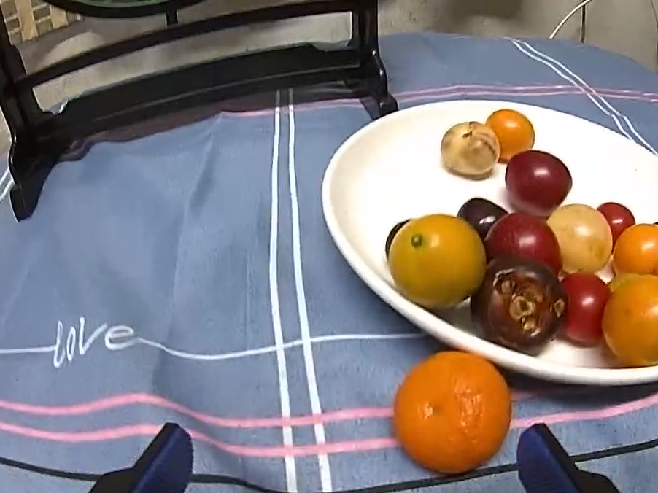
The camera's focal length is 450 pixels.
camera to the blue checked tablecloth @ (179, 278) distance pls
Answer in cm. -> From where the picture was taken, the blue checked tablecloth @ (179, 278) is about 24 centimetres away.
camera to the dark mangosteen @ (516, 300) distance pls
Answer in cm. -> From where the picture was taken, the dark mangosteen @ (516, 300) is about 17 centimetres away.
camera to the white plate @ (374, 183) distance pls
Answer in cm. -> From where the picture was taken, the white plate @ (374, 183) is about 27 centimetres away.
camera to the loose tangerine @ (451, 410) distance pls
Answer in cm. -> From where the picture was taken, the loose tangerine @ (451, 410) is about 15 centimetres away.
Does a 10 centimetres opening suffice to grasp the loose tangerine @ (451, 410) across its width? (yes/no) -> Yes
